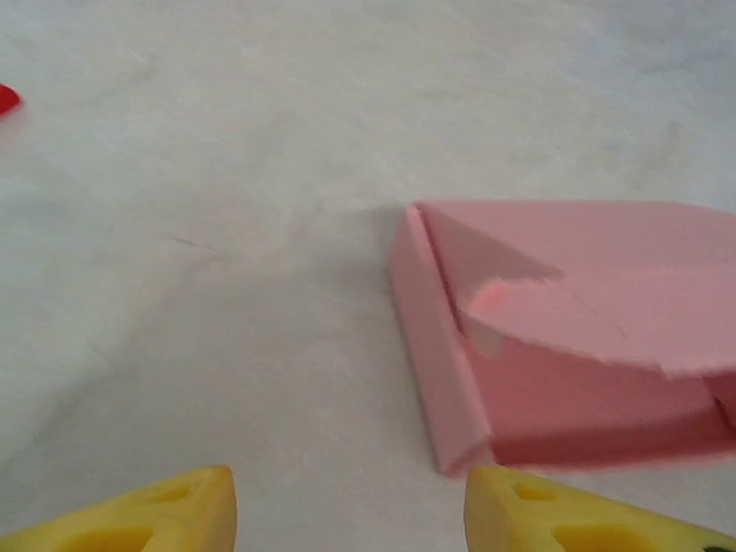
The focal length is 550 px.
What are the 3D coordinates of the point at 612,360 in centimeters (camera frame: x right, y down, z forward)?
(5.0, 1.7, 11.3)

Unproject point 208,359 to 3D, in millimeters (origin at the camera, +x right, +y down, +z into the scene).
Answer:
(-64, 33, 216)

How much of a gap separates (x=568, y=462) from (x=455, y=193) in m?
0.149

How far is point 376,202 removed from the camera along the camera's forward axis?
11.28 inches

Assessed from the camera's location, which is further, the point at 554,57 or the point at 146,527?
the point at 554,57

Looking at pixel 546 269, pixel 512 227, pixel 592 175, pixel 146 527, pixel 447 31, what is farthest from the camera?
pixel 447 31

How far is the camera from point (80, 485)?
0.587 ft

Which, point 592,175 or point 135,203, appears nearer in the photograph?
point 135,203

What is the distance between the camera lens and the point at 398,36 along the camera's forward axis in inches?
15.04

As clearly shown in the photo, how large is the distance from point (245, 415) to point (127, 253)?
0.298ft

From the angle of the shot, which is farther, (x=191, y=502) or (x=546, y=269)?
(x=546, y=269)

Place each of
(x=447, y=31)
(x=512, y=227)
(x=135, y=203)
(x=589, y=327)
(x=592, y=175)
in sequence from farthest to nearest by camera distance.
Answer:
(x=447, y=31) > (x=592, y=175) > (x=135, y=203) > (x=512, y=227) > (x=589, y=327)

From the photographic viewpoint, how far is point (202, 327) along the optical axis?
0.223 metres

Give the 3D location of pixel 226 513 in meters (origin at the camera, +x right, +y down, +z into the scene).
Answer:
(-0.023, 0.038, 0.086)

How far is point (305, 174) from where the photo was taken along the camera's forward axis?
28.7cm

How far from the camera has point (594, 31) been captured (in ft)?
1.478

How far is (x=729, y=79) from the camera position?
453 millimetres

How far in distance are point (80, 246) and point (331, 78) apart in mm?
184

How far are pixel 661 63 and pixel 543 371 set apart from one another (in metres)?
0.330

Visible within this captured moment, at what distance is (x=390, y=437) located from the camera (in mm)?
215

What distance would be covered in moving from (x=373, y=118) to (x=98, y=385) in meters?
0.211

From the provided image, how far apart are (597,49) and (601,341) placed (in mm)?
391

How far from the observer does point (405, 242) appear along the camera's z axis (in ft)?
0.767
